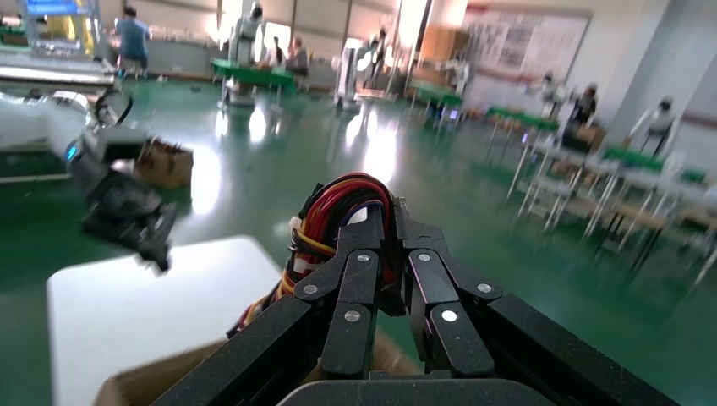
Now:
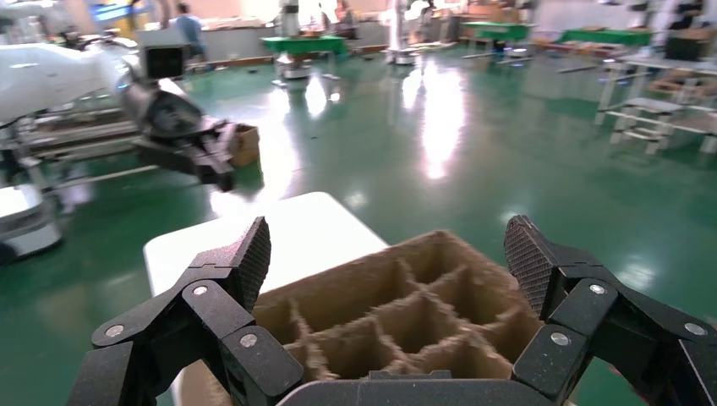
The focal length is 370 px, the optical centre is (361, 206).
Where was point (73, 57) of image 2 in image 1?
[19, 109]
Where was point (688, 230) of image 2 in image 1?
[568, 298]
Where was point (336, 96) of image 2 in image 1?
[278, 128]
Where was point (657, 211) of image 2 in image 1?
[547, 279]
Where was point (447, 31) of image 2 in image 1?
[392, 87]
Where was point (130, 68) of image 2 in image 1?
[82, 136]
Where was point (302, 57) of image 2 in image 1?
[249, 85]
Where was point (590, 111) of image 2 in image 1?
[506, 179]
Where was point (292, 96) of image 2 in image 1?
[234, 122]
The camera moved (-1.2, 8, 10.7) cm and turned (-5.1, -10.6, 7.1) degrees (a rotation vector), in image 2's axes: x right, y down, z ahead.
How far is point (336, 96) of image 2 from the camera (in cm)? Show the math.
Match in image 1: (278, 128)
Lens distortion: small
Without the rotation = (278, 128) rotated by (5.1, 10.6, -7.1) degrees = (336, 102)
Disparity in y = 102 - 96 = 6 px, too small to triangulate
Depth by eye ≈ 538.7 cm
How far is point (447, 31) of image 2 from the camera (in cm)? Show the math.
Match in image 1: (392, 87)
Lens distortion: small
Without the rotation = (392, 87) rotated by (5.1, 10.6, -7.1) degrees = (447, 38)
Disparity in y = 38 - 31 = 7 px, too small to triangulate
Depth by eye ≈ 823.4 cm
